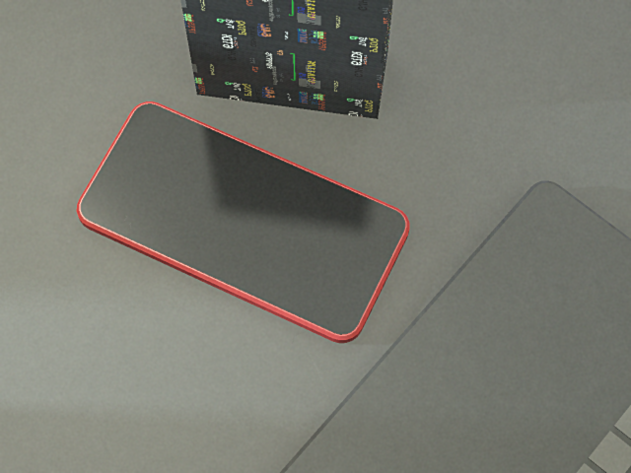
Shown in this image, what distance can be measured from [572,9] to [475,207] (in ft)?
0.399

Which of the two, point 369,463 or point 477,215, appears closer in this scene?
point 369,463

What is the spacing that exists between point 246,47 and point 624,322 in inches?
8.36

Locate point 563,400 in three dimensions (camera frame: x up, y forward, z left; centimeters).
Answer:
(-7.3, 61.0, -11.0)

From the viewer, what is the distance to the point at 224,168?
25.82 inches

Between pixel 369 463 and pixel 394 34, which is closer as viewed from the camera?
pixel 369 463

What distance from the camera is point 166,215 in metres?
0.647

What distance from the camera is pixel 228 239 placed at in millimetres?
643

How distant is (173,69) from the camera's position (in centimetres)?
68.5

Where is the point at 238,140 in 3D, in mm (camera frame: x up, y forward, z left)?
(46, 662, 37)

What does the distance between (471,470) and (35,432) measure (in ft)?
0.640

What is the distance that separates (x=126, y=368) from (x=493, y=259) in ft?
0.577

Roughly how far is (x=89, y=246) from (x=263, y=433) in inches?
4.83

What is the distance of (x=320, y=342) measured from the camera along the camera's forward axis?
63.3 cm

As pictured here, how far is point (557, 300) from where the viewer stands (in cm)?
62.8

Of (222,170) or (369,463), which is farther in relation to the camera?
(222,170)

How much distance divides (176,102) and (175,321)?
113 millimetres

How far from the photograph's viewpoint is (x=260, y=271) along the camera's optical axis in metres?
0.637

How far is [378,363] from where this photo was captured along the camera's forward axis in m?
0.618

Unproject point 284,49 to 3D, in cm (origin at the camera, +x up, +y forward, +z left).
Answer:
(8.5, 62.3, 1.4)

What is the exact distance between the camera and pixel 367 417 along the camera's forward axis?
608 mm
